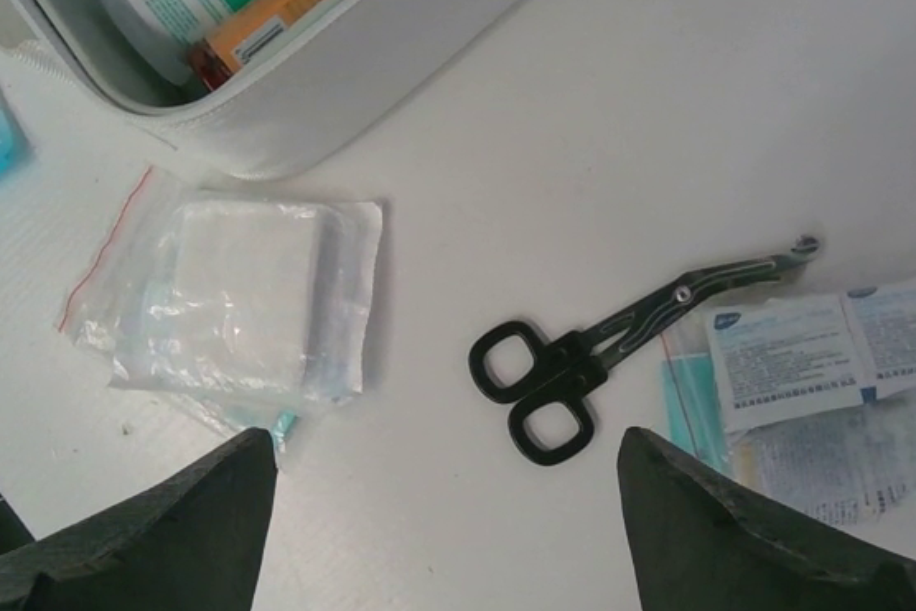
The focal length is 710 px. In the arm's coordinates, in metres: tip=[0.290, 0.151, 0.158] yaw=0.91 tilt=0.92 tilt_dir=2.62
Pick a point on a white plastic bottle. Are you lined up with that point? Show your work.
White plastic bottle: at (168, 2)
Where the gripper would land, going straight down: (509, 407)
Offset right in the picture ~ -0.127 m
Offset up in the picture ~ 0.156 m
Picture right, in the arm's axes = (cos(yaw), sin(yaw)) = (cos(0.91), sin(0.91)) = (0.614, 0.790)
Picture up, in the arm's axes = (-sin(yaw), cos(yaw)) = (-0.790, 0.614)
Move = offset right * picture right + offset up * picture up = -0.127 * (0.614, 0.790) + 0.156 * (-0.790, 0.614) = (-0.201, -0.005) m
Goal = tip + move = (0.290, 0.151) + (-0.201, -0.005) = (0.089, 0.146) m
Distance to move = sqrt((-0.201)**2 + (-0.005)**2) = 0.201 m
Lined up (within 0.02 m)? 0.201 >= 0.02, so no
